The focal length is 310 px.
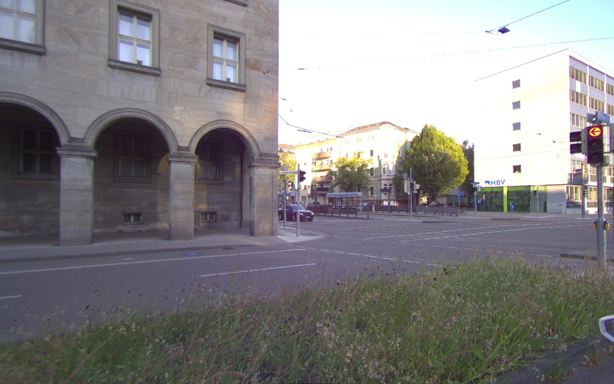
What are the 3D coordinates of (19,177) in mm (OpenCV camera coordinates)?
(-12143, -695, 13185)

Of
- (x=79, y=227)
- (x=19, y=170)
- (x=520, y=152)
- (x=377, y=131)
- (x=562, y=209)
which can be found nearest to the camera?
(x=79, y=227)

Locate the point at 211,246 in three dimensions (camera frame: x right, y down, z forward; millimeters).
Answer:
(-3693, 1884, 11909)

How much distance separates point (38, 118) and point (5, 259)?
7248mm

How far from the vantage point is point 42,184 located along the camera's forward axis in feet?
44.6

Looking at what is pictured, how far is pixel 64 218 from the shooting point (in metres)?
11.2

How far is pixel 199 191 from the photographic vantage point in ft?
55.2

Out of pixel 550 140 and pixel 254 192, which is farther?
pixel 550 140

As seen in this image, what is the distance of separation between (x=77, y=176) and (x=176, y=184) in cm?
334

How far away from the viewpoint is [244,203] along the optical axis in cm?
1795

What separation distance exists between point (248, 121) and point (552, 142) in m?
50.1

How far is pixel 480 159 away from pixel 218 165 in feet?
172

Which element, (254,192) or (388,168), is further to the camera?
(388,168)

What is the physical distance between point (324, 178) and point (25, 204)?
203 ft

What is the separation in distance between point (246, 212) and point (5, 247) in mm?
10026

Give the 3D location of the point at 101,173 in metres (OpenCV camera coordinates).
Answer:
(-9.66, -0.94, 14.66)

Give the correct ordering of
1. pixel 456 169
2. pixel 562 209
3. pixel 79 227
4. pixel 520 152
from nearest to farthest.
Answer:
pixel 79 227 < pixel 562 209 < pixel 520 152 < pixel 456 169

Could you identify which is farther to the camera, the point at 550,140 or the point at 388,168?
the point at 388,168

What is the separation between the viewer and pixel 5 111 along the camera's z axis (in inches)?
511

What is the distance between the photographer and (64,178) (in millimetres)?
11216

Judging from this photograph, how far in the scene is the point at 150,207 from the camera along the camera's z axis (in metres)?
15.6

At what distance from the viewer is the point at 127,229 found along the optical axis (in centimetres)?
1511

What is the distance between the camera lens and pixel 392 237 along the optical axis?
14.4 m
